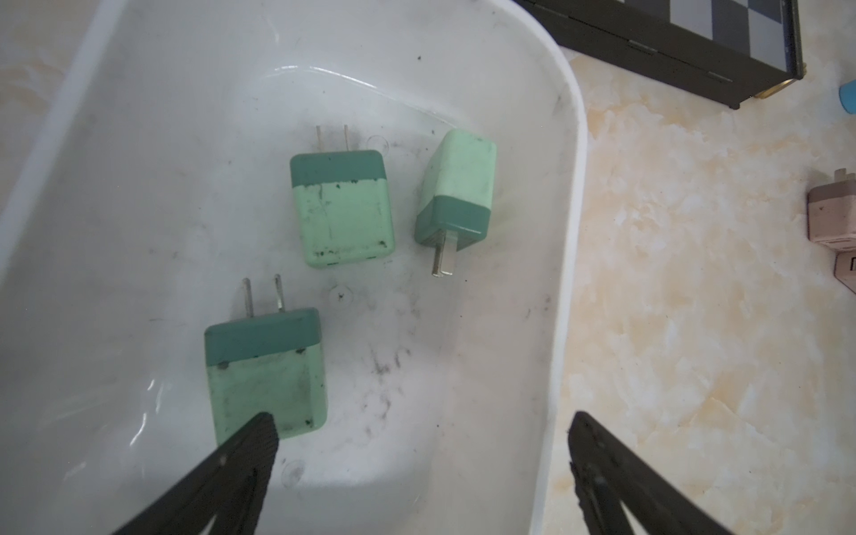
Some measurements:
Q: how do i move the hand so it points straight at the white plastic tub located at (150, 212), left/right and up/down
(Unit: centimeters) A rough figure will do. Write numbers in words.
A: left by ten centimetres and up by five centimetres
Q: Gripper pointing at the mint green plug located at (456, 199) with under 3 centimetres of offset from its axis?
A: nope
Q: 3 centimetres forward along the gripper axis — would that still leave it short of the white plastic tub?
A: yep
